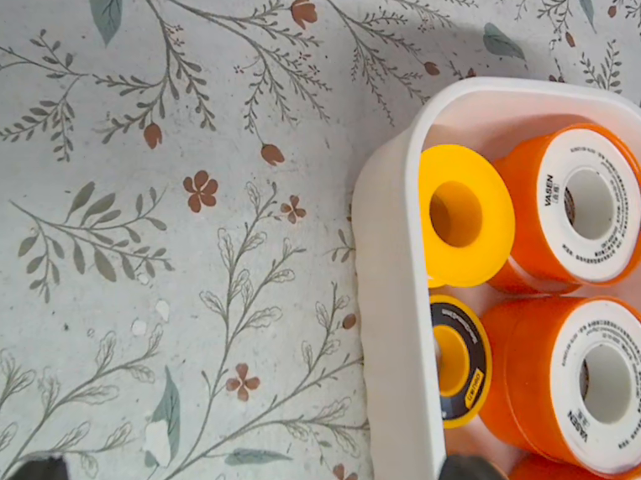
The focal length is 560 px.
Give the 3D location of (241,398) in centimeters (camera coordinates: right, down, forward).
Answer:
(-3.6, 6.3, 25.1)

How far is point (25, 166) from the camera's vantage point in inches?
8.48

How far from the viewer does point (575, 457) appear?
263mm

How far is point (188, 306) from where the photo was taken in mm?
243

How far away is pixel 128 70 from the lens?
237 millimetres

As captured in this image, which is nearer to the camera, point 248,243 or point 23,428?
point 23,428

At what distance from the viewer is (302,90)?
27.4 centimetres

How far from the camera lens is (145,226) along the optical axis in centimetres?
23.6

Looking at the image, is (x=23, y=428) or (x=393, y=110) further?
(x=393, y=110)

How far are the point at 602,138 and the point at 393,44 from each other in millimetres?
112

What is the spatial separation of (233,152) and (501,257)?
0.128 meters

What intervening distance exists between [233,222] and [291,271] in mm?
35

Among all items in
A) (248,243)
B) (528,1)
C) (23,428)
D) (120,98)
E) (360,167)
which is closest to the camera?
(23,428)

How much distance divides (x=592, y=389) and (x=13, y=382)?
0.840 ft

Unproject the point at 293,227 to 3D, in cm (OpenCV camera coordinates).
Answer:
(-1.5, -0.6, 26.9)

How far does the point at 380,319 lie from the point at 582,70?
0.722 feet

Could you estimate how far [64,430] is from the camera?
217mm

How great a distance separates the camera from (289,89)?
27.1 cm

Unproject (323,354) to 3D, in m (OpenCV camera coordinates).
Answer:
(-0.001, 0.048, 0.270)

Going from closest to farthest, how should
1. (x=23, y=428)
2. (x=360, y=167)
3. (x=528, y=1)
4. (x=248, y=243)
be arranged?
(x=23, y=428), (x=248, y=243), (x=360, y=167), (x=528, y=1)

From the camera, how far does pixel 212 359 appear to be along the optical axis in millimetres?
246

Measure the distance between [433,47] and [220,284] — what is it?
0.558ft

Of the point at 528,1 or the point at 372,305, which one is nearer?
the point at 372,305
